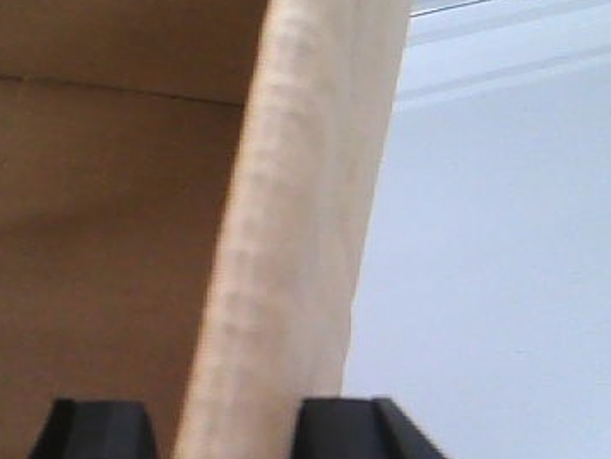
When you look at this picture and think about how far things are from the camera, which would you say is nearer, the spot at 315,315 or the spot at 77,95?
spot at 315,315
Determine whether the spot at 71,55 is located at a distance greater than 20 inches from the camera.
no
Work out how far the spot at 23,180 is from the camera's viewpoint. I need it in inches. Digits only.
13.3
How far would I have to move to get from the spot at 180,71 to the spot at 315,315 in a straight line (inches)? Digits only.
8.5
